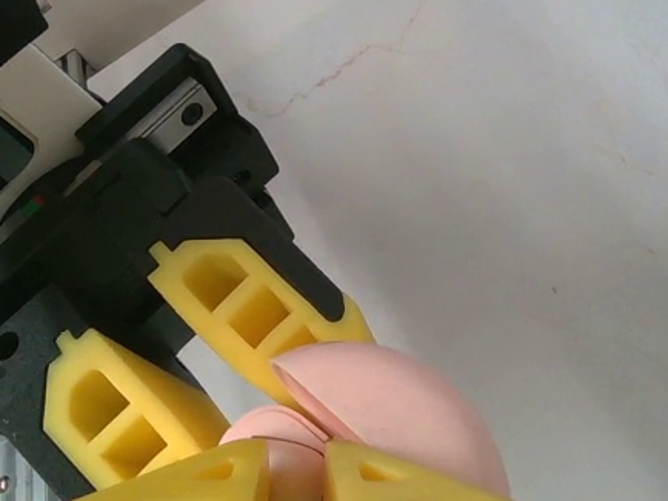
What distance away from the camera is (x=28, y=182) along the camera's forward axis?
0.427ft

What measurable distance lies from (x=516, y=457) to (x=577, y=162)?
14.8 cm

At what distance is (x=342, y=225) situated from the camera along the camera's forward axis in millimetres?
346

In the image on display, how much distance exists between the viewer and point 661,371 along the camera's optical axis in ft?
0.802

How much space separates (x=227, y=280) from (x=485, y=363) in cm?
18.1

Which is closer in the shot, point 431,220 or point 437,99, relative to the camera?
point 431,220

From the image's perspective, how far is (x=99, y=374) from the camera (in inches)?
4.44

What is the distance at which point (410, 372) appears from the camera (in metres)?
0.094

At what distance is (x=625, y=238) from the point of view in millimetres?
278

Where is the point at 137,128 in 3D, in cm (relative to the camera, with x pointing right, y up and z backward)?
(-4.5, 2.8, -13.6)

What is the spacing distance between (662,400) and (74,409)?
0.715 feet

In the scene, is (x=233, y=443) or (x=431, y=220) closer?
(x=233, y=443)

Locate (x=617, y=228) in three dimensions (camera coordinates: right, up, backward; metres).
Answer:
(0.128, 0.010, -0.282)

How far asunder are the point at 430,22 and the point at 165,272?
1.125 ft

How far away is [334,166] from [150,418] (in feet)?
0.907

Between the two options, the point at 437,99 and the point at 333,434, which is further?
the point at 437,99

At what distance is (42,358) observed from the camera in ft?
0.375

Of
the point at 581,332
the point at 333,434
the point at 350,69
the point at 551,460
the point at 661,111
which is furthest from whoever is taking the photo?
the point at 350,69

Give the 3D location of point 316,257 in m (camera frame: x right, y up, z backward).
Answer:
(-0.010, -0.004, -0.341)

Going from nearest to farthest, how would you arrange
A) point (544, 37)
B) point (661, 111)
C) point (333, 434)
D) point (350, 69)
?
point (333, 434) → point (661, 111) → point (544, 37) → point (350, 69)

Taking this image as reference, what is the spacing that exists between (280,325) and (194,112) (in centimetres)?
6.0

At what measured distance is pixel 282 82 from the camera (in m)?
0.437

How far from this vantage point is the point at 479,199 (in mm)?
319
